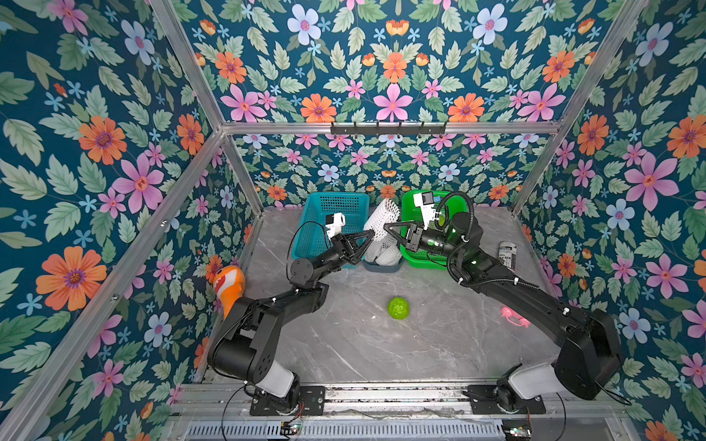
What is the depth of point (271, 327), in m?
0.46
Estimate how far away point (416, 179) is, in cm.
114.9
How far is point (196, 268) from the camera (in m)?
0.86
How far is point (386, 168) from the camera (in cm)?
110.6
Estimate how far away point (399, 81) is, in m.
0.84
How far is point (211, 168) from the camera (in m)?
0.94
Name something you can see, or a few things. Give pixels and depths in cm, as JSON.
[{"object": "green custard apple at edge", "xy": [399, 308], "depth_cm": 87.0}, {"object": "striped drink can", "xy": [508, 249], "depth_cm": 104.1}, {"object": "black hook rail", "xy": [438, 129], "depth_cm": 93.6}, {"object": "grey bin of nets", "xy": [372, 267], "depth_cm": 102.3}]
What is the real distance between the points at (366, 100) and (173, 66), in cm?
55.2
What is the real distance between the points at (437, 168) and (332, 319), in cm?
71.6
